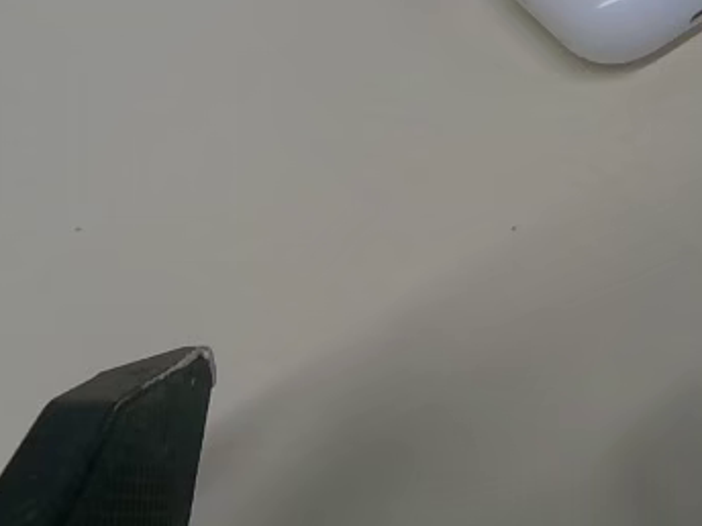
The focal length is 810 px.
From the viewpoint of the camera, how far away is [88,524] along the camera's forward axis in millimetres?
66

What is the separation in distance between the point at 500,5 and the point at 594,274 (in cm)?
6.7

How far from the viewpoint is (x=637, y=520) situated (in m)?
0.111

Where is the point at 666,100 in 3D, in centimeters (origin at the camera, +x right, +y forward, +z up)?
(6.1, 15.3, 3.2)

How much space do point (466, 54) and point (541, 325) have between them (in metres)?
0.063

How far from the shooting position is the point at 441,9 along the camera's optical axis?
172mm

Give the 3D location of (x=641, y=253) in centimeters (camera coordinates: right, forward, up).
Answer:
(5.1, 13.7, 0.2)

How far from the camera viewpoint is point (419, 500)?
0.119 m

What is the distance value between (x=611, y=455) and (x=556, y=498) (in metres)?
0.011

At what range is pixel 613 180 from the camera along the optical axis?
14.7cm

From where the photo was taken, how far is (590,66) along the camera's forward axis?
0.525 feet

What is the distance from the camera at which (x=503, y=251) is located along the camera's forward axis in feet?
0.468

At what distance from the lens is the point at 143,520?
0.077 m

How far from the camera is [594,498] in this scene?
115 millimetres

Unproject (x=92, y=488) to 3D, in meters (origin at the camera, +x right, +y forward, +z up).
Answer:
(-0.021, 0.068, -0.019)
